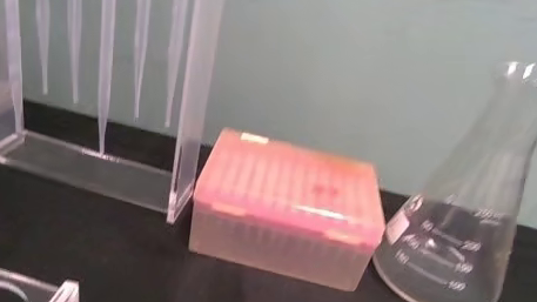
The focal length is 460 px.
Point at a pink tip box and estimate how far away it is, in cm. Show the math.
Pixel: (289, 205)
Opposite edges: (195, 185), (382, 233)
Size in pixels = √((382 − 195)² + (233 − 185)²) = 193 px
Real size ≈ 11.8 cm
Distance from the camera = focal length × real size ÷ size in pixels = 460 × 11.8 ÷ 193 = 28.1 cm
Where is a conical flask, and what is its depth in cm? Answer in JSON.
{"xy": [463, 232], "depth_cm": 26.9}
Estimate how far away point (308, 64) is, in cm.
49.3
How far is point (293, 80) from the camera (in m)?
0.507
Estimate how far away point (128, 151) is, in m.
0.410
